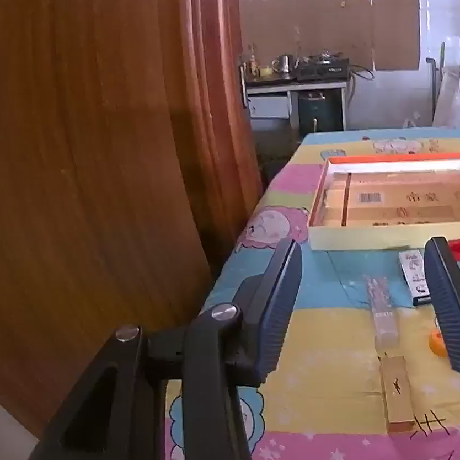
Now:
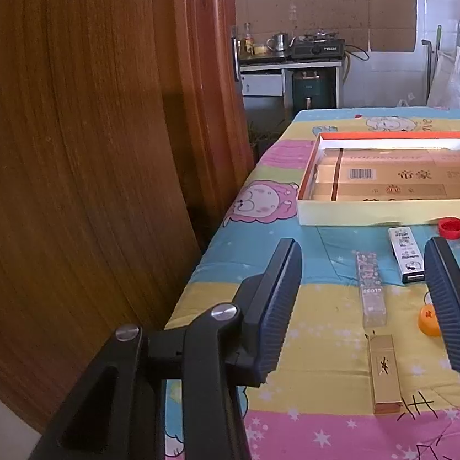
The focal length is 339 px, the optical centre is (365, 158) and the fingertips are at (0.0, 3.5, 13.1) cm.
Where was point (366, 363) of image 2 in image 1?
[379, 384]
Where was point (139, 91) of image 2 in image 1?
[149, 121]
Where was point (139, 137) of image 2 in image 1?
[150, 165]
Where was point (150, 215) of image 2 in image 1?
[163, 240]
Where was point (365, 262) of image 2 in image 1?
[376, 286]
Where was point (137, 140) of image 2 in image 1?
[148, 168]
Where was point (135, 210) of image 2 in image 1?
[148, 235]
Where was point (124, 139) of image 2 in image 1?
[136, 168]
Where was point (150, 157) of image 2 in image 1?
[161, 183]
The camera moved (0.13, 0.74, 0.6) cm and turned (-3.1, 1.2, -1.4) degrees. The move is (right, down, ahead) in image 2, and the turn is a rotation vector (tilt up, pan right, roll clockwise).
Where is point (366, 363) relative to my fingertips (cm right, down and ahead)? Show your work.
In image 1: (379, 384)
Lens distortion: too large to triangulate
Depth by eye ≈ 21.8 cm
Right of the camera ≈ 0.0 cm
Down from the camera ≈ 15.2 cm
From the fingertips = (right, down, depth) − fingertips = (0.0, 15.2, 21.8) − (0.0, 3.5, 13.1) = (0.0, 11.7, 8.7) cm
Between the fingers? no
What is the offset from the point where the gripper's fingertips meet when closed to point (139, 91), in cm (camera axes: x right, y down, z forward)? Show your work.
In image 1: (149, 121)
Lens distortion: too large to triangulate
Depth by eye ≈ 25.4 cm
Right of the camera ≈ -20.5 cm
Down from the camera ≈ -6.1 cm
From the fingertips = (right, down, depth) − fingertips = (-20.5, -6.1, 25.4) − (0.0, 3.5, 13.1) = (-20.5, -9.6, 12.3) cm
Between the fingers? no
